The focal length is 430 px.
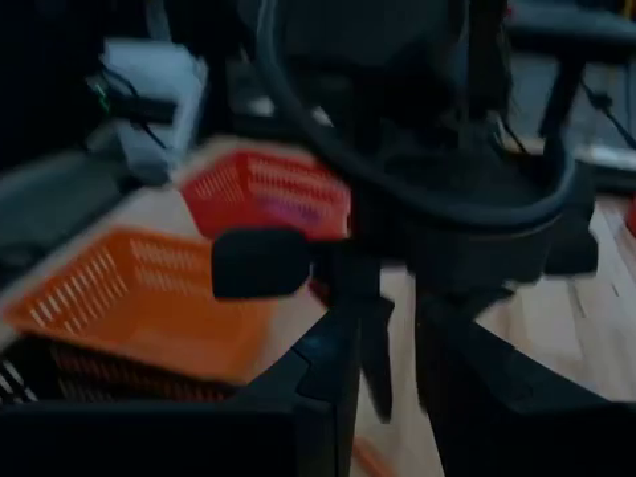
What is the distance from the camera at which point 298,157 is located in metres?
0.607

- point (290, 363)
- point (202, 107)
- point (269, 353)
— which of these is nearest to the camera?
point (290, 363)

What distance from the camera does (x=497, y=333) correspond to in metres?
0.345

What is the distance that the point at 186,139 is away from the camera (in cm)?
59.7

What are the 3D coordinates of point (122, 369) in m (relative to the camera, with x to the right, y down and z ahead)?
(-0.113, 0.076, 0.256)

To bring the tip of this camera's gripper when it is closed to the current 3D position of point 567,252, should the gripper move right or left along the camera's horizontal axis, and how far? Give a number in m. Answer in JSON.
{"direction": "right", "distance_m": 0.099}

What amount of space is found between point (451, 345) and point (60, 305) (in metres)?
0.315

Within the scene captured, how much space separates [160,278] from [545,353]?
31.7cm

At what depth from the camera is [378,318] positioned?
0.627ft

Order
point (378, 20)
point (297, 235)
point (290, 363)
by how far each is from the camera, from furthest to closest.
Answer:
point (297, 235), point (378, 20), point (290, 363)

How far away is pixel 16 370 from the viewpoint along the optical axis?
0.262 metres

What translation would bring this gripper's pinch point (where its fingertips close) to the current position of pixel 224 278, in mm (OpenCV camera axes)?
(-54, -3, 64)

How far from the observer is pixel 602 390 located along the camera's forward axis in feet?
0.984

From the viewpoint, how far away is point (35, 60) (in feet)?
6.857

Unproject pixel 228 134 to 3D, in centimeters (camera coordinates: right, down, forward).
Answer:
(-13.3, -15.6, 65.8)

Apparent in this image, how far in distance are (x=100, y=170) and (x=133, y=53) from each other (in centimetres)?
68.8

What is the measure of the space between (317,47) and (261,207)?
0.381 meters

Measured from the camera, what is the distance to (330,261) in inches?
7.34

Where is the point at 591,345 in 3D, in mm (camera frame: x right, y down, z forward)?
(223, 87, 336)

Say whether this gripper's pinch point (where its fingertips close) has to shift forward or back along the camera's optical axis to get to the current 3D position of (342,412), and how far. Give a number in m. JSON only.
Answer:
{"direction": "back", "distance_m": 0.035}

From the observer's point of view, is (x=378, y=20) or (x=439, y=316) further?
(x=378, y=20)

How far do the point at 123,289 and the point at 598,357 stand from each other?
38.8cm

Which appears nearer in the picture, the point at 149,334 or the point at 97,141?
the point at 149,334

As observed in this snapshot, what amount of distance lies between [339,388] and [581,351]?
1.117ft

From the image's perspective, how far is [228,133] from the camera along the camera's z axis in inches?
25.92

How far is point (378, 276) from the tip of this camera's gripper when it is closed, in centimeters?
8.3

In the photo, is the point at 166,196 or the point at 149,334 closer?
the point at 149,334
